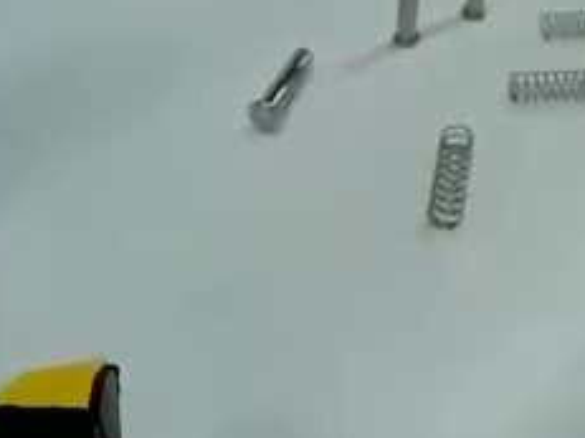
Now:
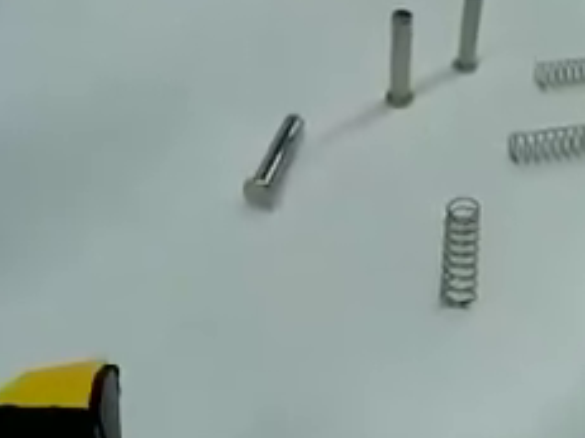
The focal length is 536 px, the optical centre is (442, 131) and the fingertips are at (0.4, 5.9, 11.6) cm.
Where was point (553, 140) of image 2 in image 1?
[553, 82]
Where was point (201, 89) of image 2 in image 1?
[215, 28]
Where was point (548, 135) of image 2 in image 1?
[548, 77]
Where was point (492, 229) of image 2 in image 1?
[483, 163]
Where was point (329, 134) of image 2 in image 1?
[337, 69]
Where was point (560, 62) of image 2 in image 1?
[566, 14]
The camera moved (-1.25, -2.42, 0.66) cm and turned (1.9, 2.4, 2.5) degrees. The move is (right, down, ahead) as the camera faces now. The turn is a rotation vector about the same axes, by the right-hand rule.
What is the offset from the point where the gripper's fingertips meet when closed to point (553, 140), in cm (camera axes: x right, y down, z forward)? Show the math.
In image 1: (553, 82)
Lens distortion: small
Without the rotation = (553, 82) rotated by (-1.9, -2.4, -2.5) degrees = (528, 96)
Disparity in y = 96 − 140 = -44 px
Pixels from centre = 96 − 131 = -35 px
Depth = (focal length × move down − pixels from centre × move ahead) / disparity = (536 × (-2.42) − (-35) × 0.66) / (-44) = (-1297.12 − (-23.1)) / (-44) = -1274.02 / (-44) = 29.0 cm
Right of the camera = (x − centre x) × depth / focal length = (553 − 442) × 29.0 / 536 = 6.0 cm
Down from the camera = (y − centre y) × depth / focal length = (140 − 131) × 29.0 / 536 = 0.5 cm
Offset = (right, down, depth) − fingertips = (6.0, 0.5, 29.0) − (0.4, 5.9, 11.6) = (5.6, -5.4, 17.4) cm
Would the fingertips close on that exact spot? no
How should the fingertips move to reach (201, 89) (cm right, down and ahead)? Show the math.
In image 1: (215, 28)
Lens distortion: too large to triangulate
Depth by eye ≈ 31.6 cm
Right of the camera ≈ -15.3 cm
Down from the camera ≈ -2.6 cm
Offset = (right, down, depth) − fingertips = (-15.3, -2.6, 31.6) − (0.4, 5.9, 11.6) = (-15.7, -8.5, 20.0) cm
Would the fingertips close on that exact spot? no
